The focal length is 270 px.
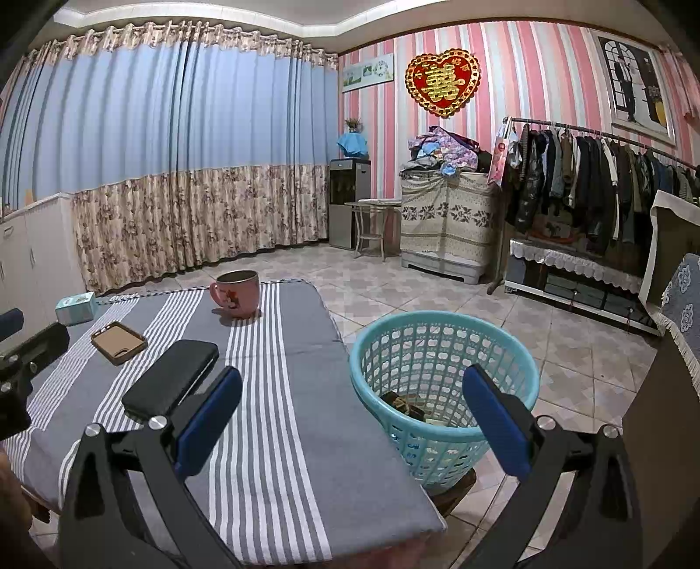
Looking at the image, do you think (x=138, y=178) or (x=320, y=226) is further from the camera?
(x=320, y=226)

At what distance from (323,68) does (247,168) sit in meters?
1.690

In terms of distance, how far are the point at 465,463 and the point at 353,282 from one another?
1.805m

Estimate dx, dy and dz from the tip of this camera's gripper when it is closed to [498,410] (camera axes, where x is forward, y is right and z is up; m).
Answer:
(-0.055, 0.048, -0.005)

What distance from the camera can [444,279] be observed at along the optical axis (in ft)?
6.952

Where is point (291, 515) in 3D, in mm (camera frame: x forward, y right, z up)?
(141, -44, -168)

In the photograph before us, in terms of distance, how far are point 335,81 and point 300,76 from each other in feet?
1.826

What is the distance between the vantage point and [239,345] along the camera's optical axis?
36.7 centimetres

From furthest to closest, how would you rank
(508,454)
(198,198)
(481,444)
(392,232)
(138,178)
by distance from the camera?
(392,232) > (198,198) > (138,178) > (481,444) > (508,454)

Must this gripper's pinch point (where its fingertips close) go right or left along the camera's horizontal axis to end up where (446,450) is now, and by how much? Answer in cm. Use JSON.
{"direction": "right", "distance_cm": 9.6}

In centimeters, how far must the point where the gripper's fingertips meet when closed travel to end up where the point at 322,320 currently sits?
32.8

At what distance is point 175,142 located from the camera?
176.1 centimetres

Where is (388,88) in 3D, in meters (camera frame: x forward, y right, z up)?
(2.387, 0.410, 2.208)

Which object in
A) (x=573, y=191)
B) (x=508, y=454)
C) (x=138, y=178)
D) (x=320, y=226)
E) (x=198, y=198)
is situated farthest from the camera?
(x=320, y=226)

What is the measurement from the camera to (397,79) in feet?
7.474

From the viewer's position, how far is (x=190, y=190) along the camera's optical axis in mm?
2047

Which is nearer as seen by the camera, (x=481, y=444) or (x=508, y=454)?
(x=508, y=454)

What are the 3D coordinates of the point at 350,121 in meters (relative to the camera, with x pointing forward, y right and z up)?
(2.712, -0.009, 1.930)

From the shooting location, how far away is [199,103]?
177.9 cm

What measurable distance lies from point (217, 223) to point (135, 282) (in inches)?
39.57

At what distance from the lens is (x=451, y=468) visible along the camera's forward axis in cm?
25.9

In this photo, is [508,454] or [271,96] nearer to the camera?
[508,454]

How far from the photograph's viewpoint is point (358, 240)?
2.957m

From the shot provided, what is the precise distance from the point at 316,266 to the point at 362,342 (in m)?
2.115

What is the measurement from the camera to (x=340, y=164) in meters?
2.793

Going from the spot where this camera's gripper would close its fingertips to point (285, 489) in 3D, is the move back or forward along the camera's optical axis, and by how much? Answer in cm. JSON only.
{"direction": "forward", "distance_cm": 3.5}

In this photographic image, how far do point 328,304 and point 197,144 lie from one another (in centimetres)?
193.8
